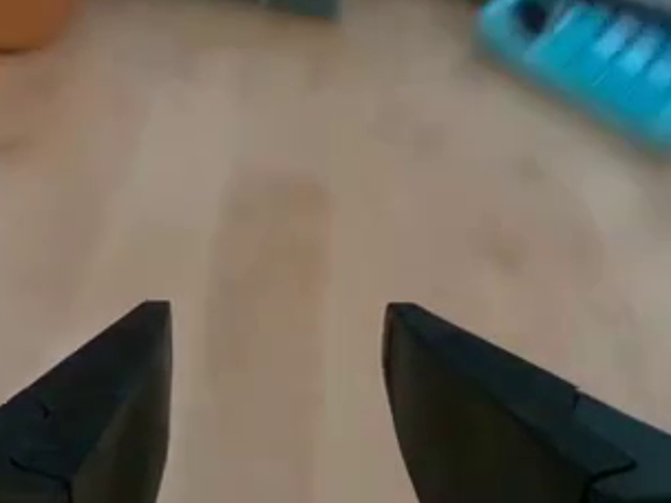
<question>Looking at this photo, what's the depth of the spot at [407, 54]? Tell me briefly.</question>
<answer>The distance from the camera to the spot at [407, 54] is 47.5 cm.</answer>
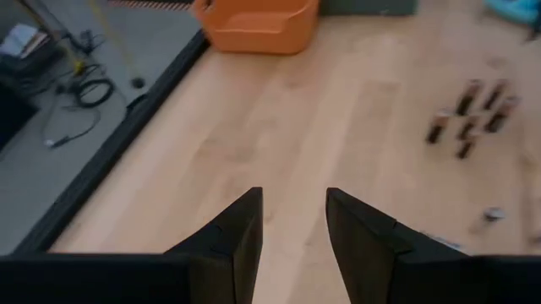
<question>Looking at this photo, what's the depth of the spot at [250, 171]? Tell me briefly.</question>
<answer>The distance from the camera to the spot at [250, 171] is 35.0 cm.</answer>
